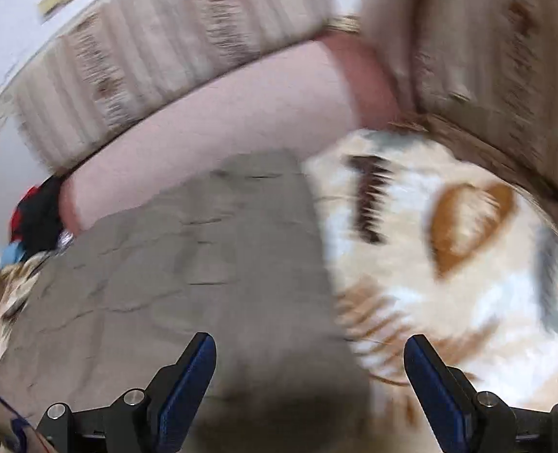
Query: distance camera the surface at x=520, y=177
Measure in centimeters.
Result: Estimated at 28.6 cm.
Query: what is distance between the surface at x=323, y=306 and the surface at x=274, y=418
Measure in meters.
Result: Straight line: 0.079 m.
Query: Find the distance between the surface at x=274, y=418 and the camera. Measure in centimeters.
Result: Its depth is about 15.4 cm.
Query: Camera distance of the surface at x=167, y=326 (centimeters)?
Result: The camera is 21.3 cm from the surface at x=167, y=326.
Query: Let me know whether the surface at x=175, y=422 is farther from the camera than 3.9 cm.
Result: Yes.
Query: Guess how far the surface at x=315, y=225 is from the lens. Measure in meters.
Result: I'd say 0.248 m.
